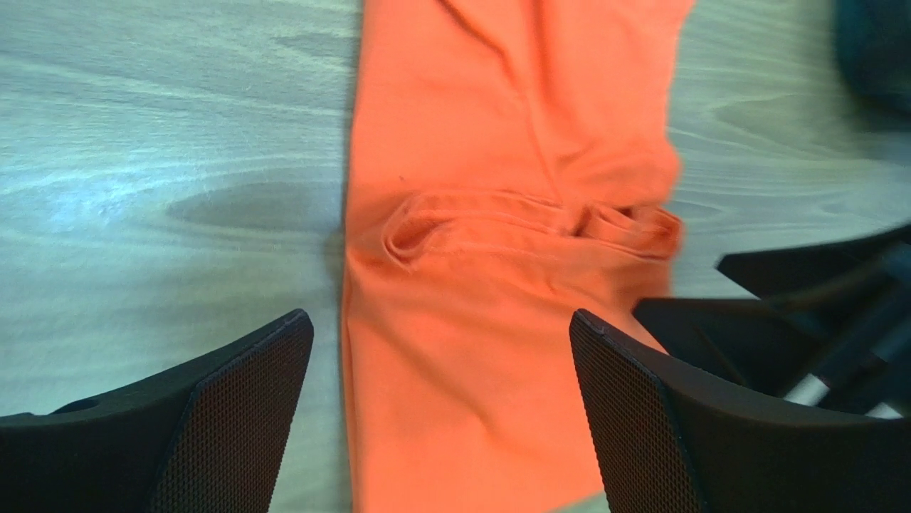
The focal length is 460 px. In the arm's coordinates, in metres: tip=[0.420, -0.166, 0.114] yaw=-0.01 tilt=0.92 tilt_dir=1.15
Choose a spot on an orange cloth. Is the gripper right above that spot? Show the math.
Orange cloth: pixel (510, 230)
Going straight down, the gripper lands at: (369, 294)
Offset right in the picture ≈ 0.078 m
Offset up in the picture ≈ 0.030 m
Picture right, in the arm's axes = (cos(yaw), sin(yaw)) = (cos(-0.01), sin(-0.01)) = (1.000, -0.010)
Picture up, in the arm's axes = (-sin(yaw), cos(yaw)) = (0.010, 1.000)
Move = offset right * picture right + offset up * picture up = 0.078 * (1.000, -0.010) + 0.030 * (0.010, 1.000) = (0.078, 0.029) m
Target = tip + move = (0.420, -0.166) + (0.078, 0.029) = (0.498, -0.137) m
Length of the move = sqrt(0.078^2 + 0.029^2) = 0.083 m
Lined up (within 0.02 m)? 0.083 >= 0.02, so no
